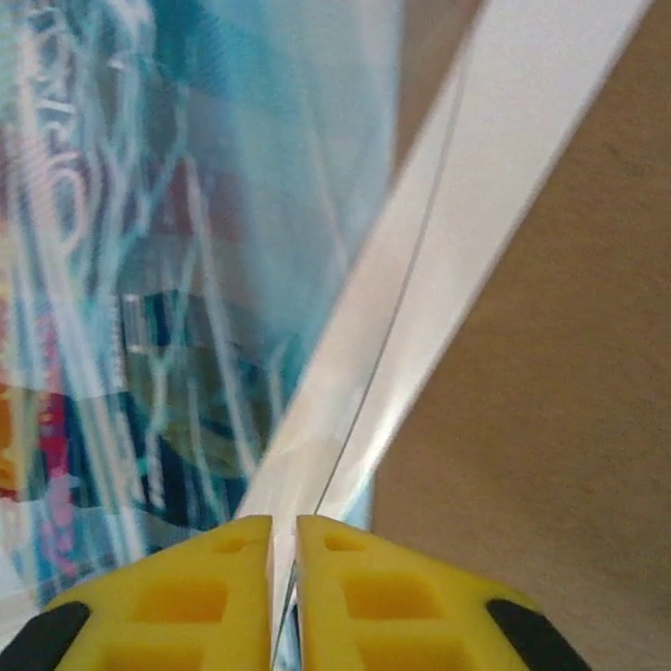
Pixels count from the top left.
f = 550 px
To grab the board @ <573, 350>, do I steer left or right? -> right
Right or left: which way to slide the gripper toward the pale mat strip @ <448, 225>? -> right
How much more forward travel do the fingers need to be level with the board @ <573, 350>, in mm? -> roughly 13 millimeters
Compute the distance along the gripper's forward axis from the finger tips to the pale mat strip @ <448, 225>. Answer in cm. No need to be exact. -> roughly 3 centimeters
